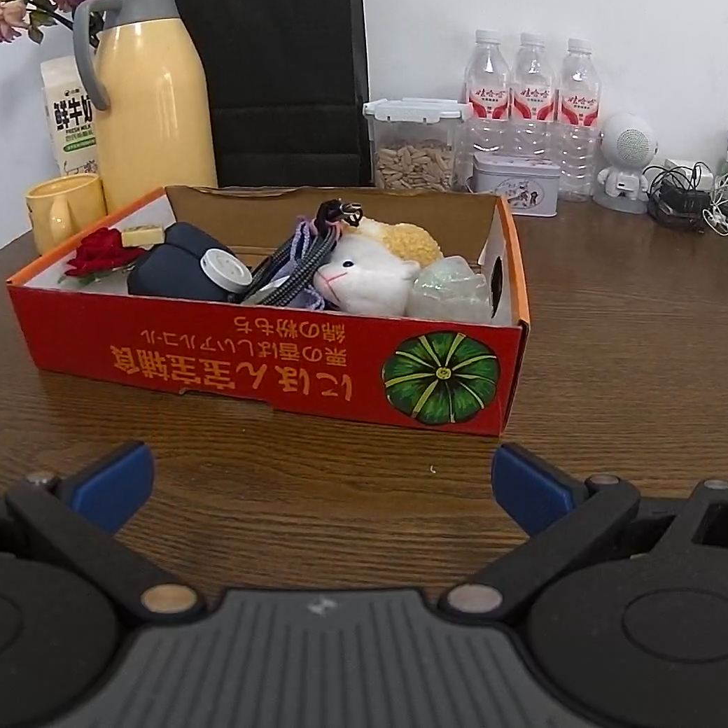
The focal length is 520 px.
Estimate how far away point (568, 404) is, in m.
0.290
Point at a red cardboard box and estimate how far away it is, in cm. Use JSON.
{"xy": [407, 372], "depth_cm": 26.0}
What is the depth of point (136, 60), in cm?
48.0
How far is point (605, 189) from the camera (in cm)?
63.9
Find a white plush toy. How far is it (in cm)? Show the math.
Pixel: (364, 277)
Endpoints: (330, 258), (406, 301)
Size in pixels = sqrt((406 - 330)^2 + (301 - 258)^2) = 87 px
Actual size: about 5.5 cm
Distance = focal length * actual size / size in pixels = 520 * 5.5 / 87 = 32.9 cm
